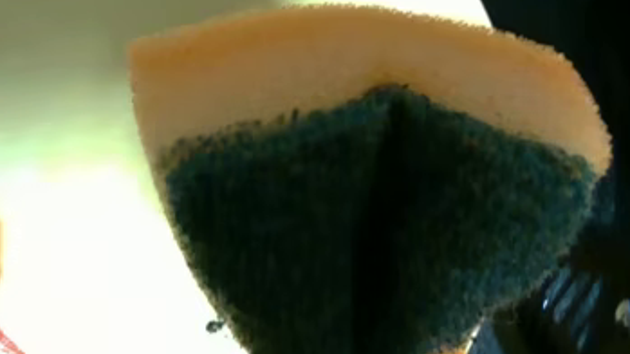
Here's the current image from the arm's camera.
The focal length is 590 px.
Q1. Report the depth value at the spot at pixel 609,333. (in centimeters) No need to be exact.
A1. Close to 15 centimeters.

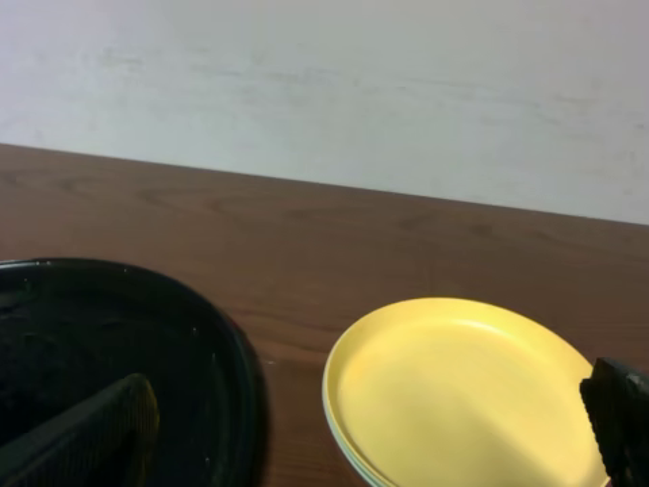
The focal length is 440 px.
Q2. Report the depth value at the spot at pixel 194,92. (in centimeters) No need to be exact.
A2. Close to 59 centimeters.

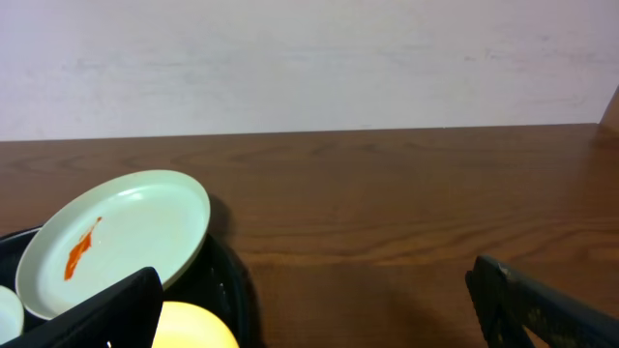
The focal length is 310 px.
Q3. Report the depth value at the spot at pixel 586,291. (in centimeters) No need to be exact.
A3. Close to 28 centimeters.

